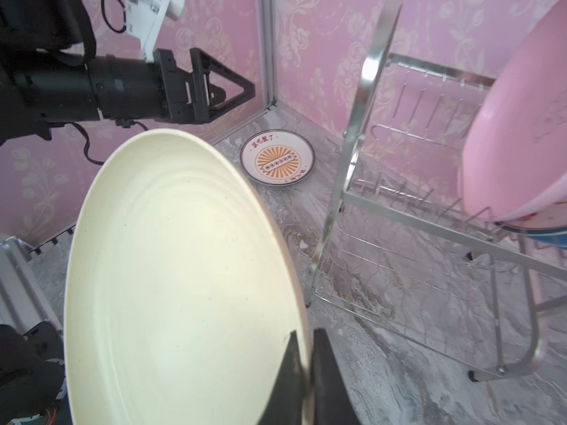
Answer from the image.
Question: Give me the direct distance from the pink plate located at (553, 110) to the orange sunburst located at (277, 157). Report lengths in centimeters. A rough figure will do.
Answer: Approx. 54 centimeters

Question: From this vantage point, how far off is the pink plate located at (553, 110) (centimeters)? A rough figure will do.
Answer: Approx. 19 centimeters

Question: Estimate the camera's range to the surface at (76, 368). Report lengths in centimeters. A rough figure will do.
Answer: Approx. 17 centimeters

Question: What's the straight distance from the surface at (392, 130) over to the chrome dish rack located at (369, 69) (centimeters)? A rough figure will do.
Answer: Approx. 47 centimeters

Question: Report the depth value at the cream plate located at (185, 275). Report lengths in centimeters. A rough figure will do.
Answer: Approx. 15 centimeters

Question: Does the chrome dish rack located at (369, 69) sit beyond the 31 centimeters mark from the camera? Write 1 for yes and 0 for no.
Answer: 0

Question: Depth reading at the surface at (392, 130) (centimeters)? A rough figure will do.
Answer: Approx. 60 centimeters

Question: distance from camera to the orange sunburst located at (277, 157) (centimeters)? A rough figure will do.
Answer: Approx. 67 centimeters

